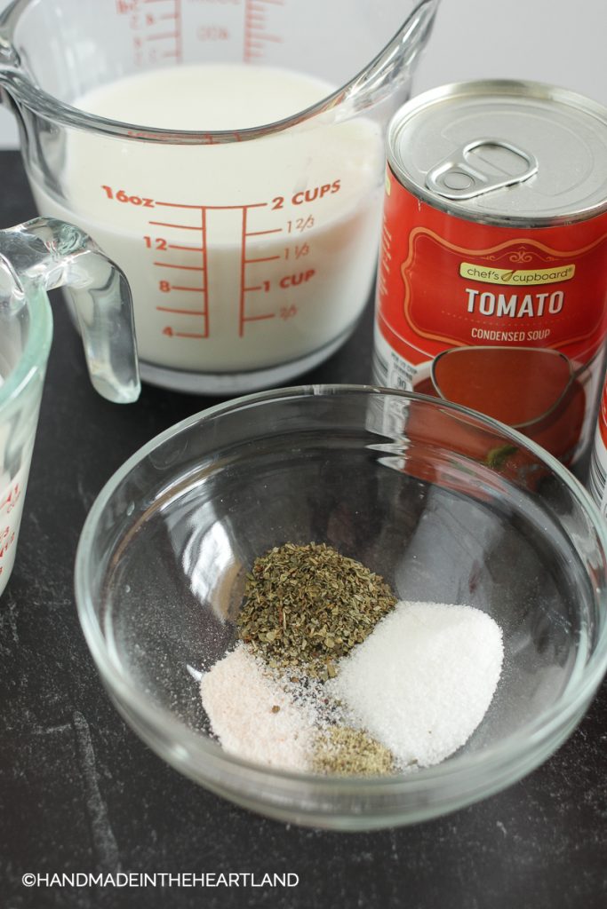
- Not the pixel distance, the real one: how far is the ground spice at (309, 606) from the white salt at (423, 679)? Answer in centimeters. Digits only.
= 3.9
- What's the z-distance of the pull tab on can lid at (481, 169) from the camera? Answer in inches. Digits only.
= 19.1
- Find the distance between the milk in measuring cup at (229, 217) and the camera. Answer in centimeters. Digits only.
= 51.3
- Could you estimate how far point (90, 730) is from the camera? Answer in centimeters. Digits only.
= 48.0
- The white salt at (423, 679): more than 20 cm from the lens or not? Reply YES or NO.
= YES.
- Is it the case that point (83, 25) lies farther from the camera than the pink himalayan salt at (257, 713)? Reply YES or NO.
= YES.
